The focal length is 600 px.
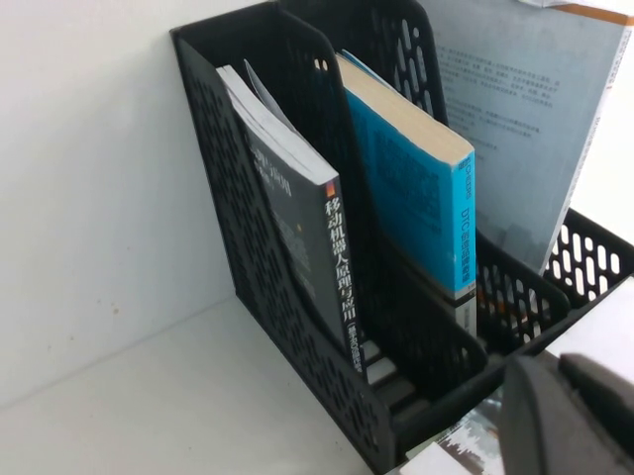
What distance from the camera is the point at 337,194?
0.337 m

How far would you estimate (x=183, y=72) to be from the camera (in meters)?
0.467

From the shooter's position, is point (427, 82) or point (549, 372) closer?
point (549, 372)

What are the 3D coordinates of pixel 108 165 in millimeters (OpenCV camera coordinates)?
(-165, -65, 486)

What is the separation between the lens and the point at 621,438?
0.087m

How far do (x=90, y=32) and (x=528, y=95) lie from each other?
0.325 meters

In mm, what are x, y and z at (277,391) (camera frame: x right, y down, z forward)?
(-33, 135, 552)

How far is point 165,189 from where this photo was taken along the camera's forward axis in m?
0.527

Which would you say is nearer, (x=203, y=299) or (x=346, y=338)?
(x=346, y=338)

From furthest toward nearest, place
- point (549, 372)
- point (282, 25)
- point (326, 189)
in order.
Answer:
point (282, 25)
point (326, 189)
point (549, 372)

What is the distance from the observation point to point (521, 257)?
0.535 meters

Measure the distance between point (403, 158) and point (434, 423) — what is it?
176 mm

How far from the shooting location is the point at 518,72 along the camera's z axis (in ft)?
1.515

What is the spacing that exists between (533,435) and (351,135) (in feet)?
1.145

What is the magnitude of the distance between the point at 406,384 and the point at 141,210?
27.6cm

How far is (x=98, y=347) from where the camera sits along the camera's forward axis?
0.581 metres

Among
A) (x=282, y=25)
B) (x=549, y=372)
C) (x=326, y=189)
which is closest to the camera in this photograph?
(x=549, y=372)

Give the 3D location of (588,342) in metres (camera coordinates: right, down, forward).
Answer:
(0.198, 0.070, 0.434)

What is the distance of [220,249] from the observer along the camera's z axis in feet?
1.969

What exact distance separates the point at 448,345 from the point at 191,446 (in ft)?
0.779

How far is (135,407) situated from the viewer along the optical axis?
1.806ft

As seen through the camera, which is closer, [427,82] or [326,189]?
[326,189]

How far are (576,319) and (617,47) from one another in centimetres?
19.0
